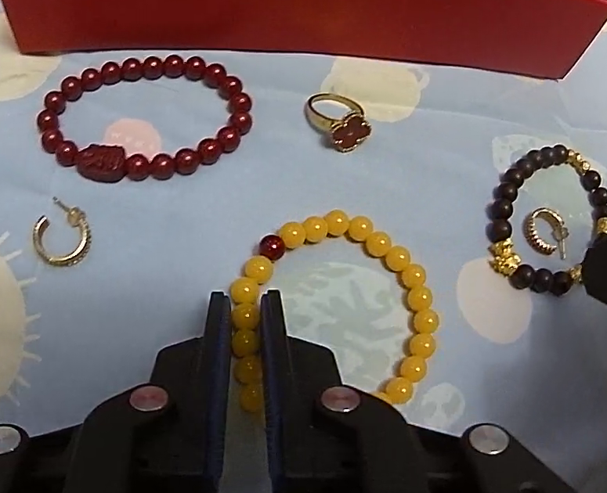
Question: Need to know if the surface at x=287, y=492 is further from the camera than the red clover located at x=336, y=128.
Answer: no

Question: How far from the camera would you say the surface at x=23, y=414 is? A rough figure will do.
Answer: About 11 centimetres.

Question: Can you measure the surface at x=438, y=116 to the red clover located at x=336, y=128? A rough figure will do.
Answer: About 5 centimetres, straight-line.

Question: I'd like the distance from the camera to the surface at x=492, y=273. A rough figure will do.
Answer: I'd estimate 15 centimetres.

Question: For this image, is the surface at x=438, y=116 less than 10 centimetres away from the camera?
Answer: no

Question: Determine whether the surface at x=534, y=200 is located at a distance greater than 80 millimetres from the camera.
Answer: yes

